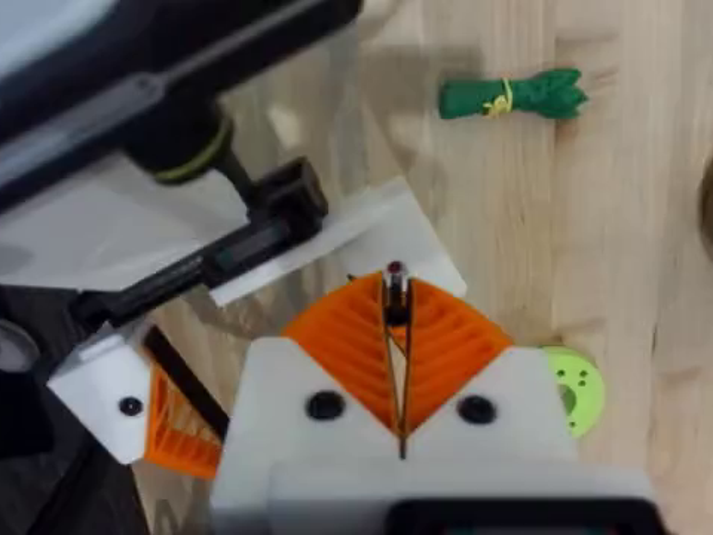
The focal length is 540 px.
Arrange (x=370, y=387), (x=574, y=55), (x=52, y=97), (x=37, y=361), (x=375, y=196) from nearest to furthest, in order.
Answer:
1. (x=52, y=97)
2. (x=370, y=387)
3. (x=375, y=196)
4. (x=574, y=55)
5. (x=37, y=361)

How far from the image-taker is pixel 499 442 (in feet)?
0.33

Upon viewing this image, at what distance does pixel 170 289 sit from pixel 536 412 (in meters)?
0.16

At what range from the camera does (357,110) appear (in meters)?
0.37

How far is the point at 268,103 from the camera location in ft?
1.21

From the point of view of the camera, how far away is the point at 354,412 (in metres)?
0.11

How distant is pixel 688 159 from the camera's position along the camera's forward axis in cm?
39.5

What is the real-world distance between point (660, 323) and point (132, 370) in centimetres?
40.4

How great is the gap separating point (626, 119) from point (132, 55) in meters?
0.38

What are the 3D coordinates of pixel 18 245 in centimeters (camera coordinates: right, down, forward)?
(-9.7, -0.6, 16.2)

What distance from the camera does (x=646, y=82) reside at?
0.38 metres

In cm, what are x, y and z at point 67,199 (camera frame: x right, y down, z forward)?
(-7.8, -1.8, 15.2)

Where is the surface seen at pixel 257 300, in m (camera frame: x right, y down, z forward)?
(-0.075, 0.025, 0.418)

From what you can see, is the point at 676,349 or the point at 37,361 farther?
the point at 37,361

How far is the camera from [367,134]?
38.0cm

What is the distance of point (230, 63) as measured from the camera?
0.10m

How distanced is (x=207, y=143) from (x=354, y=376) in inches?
2.37

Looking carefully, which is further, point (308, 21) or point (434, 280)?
point (434, 280)

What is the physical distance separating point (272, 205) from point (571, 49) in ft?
0.88

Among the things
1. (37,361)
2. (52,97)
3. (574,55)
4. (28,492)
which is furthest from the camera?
(28,492)

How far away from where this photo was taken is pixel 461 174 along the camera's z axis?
39.2 cm

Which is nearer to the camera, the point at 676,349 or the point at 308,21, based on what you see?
the point at 308,21

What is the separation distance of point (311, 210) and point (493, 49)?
225 mm
